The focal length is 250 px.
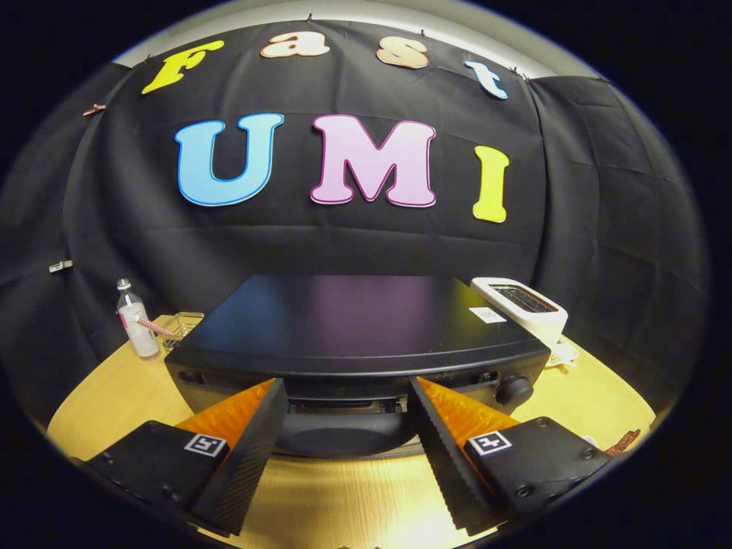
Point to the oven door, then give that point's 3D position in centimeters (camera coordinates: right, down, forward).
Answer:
(342,437), at (-1.1, 10.4, 11.1)

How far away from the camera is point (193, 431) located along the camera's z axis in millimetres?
64

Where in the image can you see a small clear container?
[183, 323]

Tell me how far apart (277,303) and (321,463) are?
213 mm

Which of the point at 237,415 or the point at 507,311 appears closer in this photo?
the point at 237,415

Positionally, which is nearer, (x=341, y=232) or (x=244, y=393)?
(x=244, y=393)

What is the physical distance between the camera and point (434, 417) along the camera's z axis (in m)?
0.09

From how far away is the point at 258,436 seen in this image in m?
0.08

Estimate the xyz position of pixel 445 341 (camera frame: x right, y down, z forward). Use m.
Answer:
(0.063, 0.060, 0.182)

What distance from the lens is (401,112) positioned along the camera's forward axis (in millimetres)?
593

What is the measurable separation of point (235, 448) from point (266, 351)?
0.326ft

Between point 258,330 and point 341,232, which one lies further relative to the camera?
point 341,232

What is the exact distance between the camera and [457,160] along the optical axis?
2.204 ft

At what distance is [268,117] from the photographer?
0.51 m

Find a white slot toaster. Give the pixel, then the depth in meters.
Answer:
[524,308], 0.354 meters

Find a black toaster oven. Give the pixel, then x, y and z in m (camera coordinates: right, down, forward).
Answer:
(354, 320), at (-0.009, 0.045, 0.210)

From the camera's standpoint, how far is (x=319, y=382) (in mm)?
137

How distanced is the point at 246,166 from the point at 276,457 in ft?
2.29

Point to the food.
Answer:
[624,440]

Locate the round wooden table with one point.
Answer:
(110, 396)

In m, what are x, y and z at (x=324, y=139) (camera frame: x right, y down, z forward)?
(-0.102, -0.416, 0.569)

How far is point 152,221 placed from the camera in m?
0.49

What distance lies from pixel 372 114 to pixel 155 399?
90.3 centimetres
